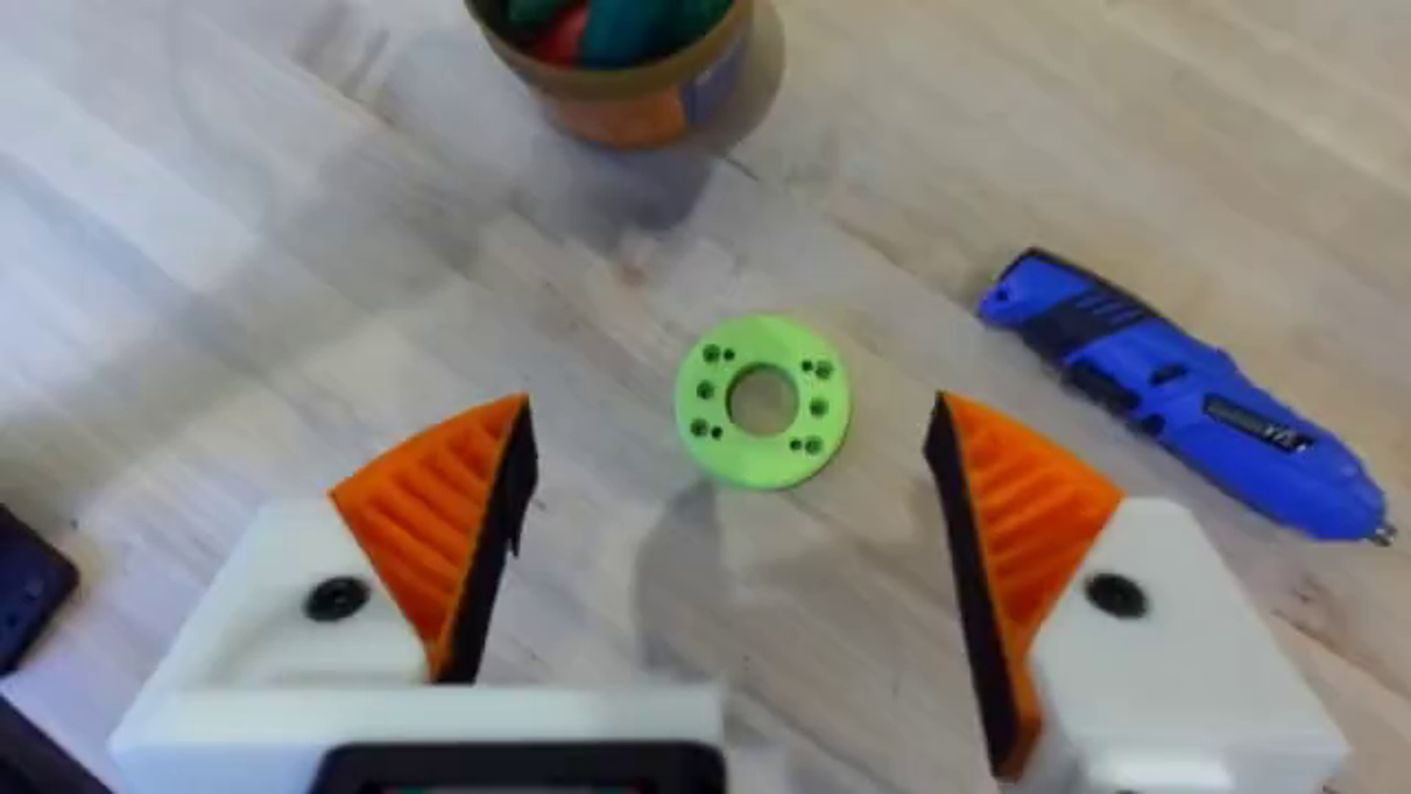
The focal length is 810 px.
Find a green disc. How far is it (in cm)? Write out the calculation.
Pixel: (757, 462)
Endpoints: (675, 402), (849, 402)
Size in pixels = 849 - 675 = 174 px
True size ≈ 8.8 cm
Distance from the camera = focal length · true size / size in pixels = 810 · 8.8 / 174 = 41.0 cm
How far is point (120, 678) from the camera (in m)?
0.421
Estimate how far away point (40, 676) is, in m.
0.423
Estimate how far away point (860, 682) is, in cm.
40.0
